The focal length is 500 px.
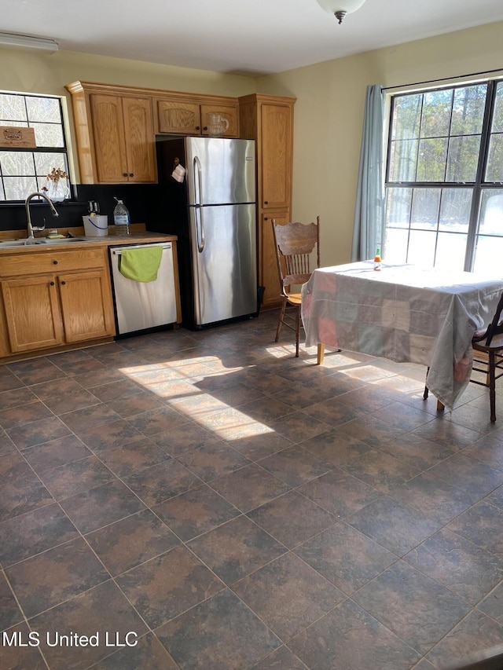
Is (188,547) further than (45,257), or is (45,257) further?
(45,257)

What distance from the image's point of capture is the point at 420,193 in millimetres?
4312

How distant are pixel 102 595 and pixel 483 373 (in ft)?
9.63

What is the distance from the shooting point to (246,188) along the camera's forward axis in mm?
4828

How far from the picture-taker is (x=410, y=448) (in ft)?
8.61

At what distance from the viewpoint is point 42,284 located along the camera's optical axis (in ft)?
12.9

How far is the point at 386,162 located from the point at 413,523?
11.2 ft

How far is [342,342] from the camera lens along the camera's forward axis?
3463 millimetres

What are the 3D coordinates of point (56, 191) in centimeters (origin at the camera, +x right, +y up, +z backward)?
(-173, 128, -448)

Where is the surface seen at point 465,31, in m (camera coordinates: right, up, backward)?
(1.60, 2.27, -3.76)

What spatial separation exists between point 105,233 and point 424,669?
4.11 m

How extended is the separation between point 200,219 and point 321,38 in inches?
69.5

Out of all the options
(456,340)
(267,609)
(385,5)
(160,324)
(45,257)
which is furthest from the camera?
(160,324)

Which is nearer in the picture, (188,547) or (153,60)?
(188,547)

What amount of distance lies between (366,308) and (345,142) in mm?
2245

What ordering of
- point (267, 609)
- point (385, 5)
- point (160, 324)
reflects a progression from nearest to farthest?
point (267, 609) → point (385, 5) → point (160, 324)

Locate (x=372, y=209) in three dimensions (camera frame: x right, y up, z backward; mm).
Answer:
(1079, 1124, -4492)

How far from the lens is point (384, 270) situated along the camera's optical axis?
3475 millimetres

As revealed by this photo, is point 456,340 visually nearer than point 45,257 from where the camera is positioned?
Yes

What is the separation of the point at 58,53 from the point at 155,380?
294 cm

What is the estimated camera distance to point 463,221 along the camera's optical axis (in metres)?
4.06

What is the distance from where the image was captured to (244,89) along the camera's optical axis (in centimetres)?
548

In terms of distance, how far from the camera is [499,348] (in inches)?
109
